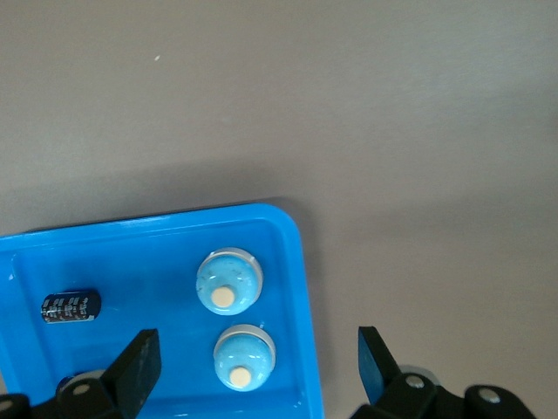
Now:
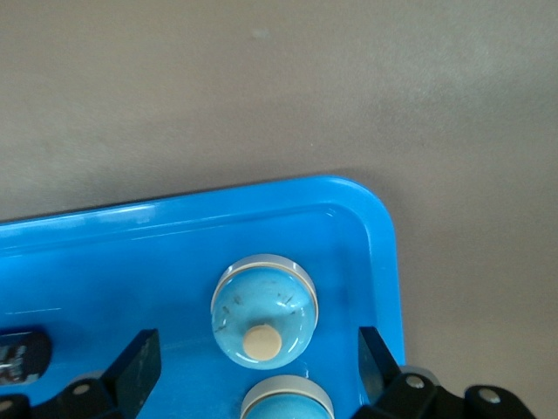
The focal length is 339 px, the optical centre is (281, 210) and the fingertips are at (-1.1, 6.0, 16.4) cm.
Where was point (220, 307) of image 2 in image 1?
[200, 277]
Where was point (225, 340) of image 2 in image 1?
[202, 295]
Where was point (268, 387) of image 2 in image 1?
[232, 330]
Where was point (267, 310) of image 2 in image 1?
[226, 279]
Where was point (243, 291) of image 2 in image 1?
[214, 268]
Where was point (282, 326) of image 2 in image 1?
[235, 288]
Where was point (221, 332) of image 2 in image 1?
[201, 291]
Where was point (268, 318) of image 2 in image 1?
[227, 283]
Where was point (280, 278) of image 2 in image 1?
[235, 261]
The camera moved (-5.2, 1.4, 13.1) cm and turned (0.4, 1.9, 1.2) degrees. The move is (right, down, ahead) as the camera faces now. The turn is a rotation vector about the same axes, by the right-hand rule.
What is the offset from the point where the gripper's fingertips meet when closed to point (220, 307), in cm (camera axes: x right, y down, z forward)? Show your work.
Match in image 1: (200, 277)
Lens distortion: small
With the camera's turn undone = (200, 277) rotated by (-0.4, -1.9, -1.2) degrees = (189, 282)
Disparity in x = 189 - 220 = -31 px
Pixels from centre = 189 - 281 = -92 px
Depth = (focal length * move right - pixels from centre * move ahead) / disparity = (339 * (-5.2) - (-92) * 13.1) / (-31) = (-1762.8 - (-1205.2)) / (-31) = -557.6 / (-31) = 18.0 cm
Right of the camera = (x - centre x) * depth / focal length = (220 - 281) * 18.0 / 339 = -3.2 cm
Down from the camera = (y - centre y) * depth / focal length = (307 - 210) * 18.0 / 339 = 5.2 cm
From the fingertips = (right, down, depth) - fingertips = (-3.2, 5.2, 18.0) - (-1.1, 6.0, 16.4) = (-2.1, -0.8, 1.6) cm
Between the fingers? maybe
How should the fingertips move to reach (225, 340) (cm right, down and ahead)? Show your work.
Match in image 1: (202, 295)
Lens distortion: small
With the camera's turn undone = (202, 295) rotated by (-0.4, -1.9, -1.2) degrees = (192, 300)
Disparity in y = 300 - 340 = -40 px
Pixels from centre = 300 - 210 = 90 px
Depth = (focal length * move down - pixels from centre * move ahead) / disparity = (339 * 1.4 - 90 * 13.1) / (-40) = (474.6 - 1179) / (-40) = -704.4 / (-40) = 17.6 cm
Right of the camera = (x - centre x) * depth / focal length = (225 - 281) * 17.6 / 339 = -2.9 cm
Down from the camera = (y - centre y) * depth / focal length = (340 - 210) * 17.6 / 339 = 6.7 cm
From the fingertips = (right, down, depth) - fingertips = (-2.9, 6.7, 17.6) - (-1.1, 6.0, 16.4) = (-1.8, 0.7, 1.2) cm
Between the fingers? maybe
